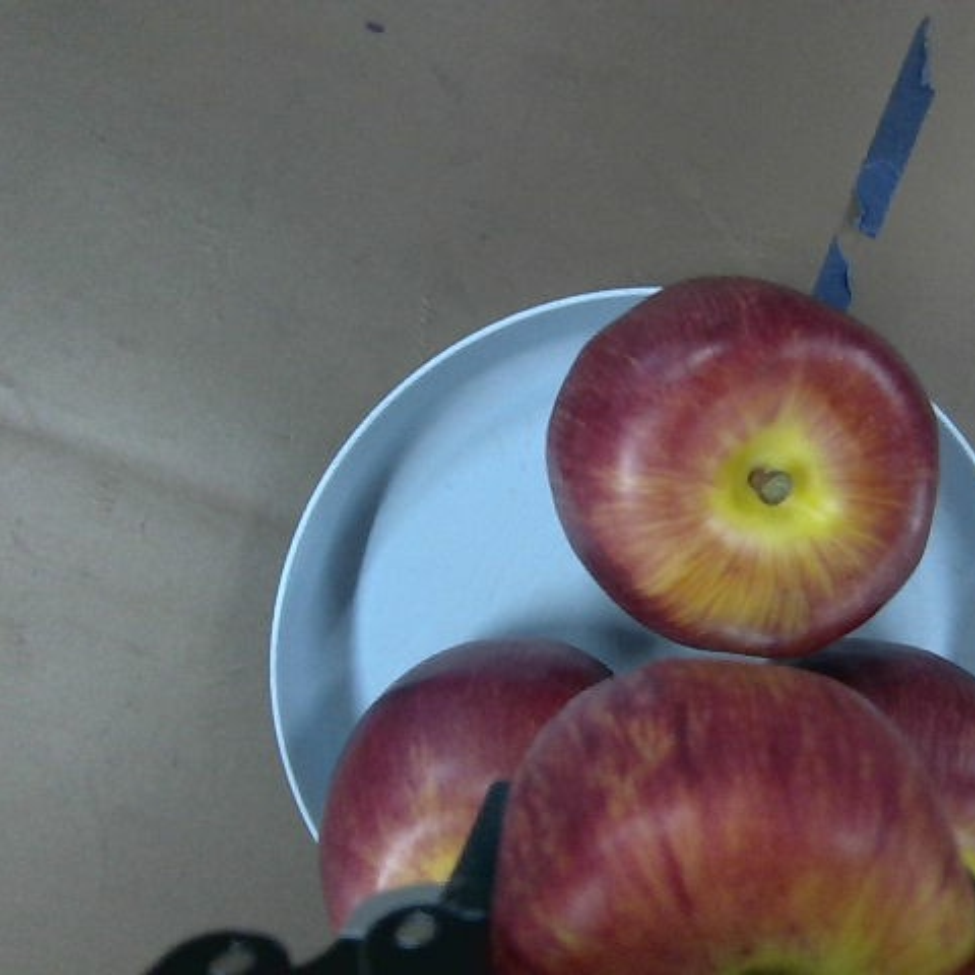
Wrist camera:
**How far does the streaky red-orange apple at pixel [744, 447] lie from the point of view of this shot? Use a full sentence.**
In this image, the depth of the streaky red-orange apple at pixel [744, 447] is roughly 6.6 inches.

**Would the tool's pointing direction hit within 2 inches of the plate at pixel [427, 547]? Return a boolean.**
False

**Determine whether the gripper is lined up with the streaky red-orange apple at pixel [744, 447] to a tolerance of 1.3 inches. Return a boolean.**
False

